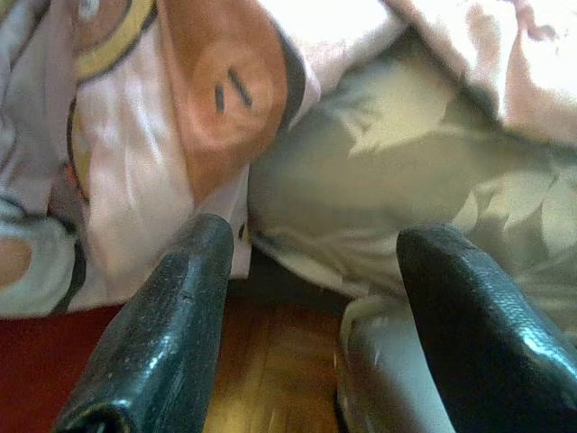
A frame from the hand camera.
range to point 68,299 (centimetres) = 23.9
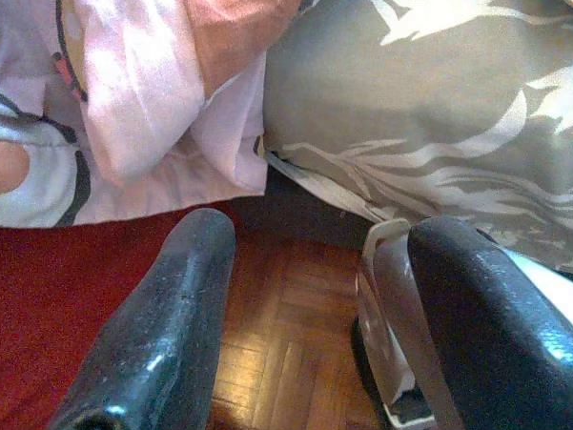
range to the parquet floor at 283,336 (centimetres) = 55.9
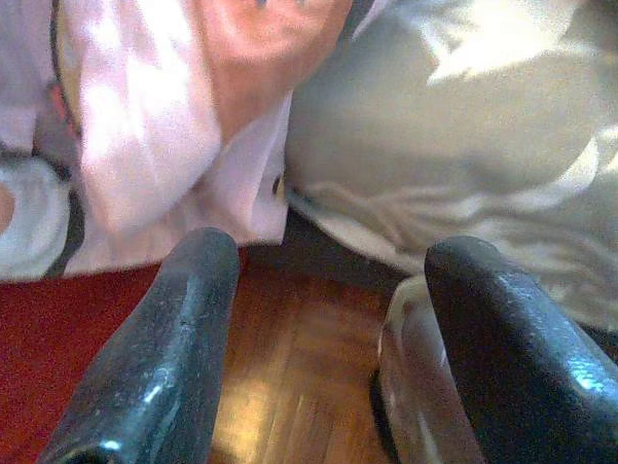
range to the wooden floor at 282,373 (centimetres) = 54.2
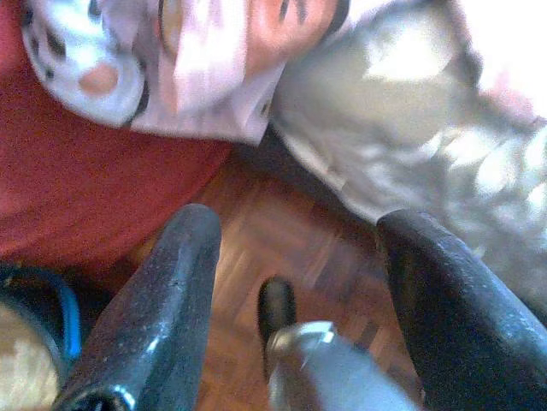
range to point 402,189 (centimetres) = 36.1
